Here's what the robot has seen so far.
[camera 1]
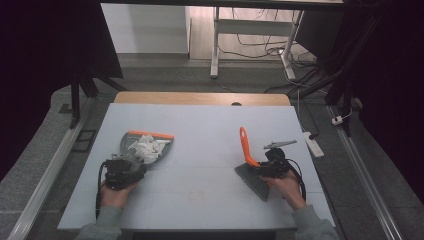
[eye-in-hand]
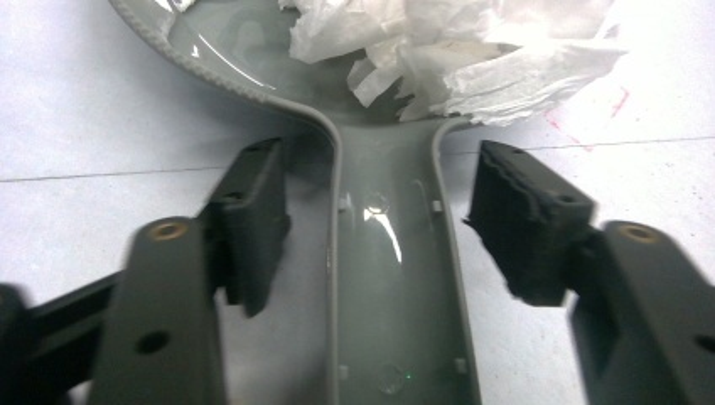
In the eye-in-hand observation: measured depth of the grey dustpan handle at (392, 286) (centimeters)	8.3
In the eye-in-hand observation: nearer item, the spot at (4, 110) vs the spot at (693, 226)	spot at (4, 110)
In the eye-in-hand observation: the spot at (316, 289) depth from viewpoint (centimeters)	10.7
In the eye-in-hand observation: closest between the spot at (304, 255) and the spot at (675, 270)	spot at (675, 270)
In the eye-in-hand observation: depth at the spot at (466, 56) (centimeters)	9.8
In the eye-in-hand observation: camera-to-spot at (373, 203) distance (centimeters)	9.2
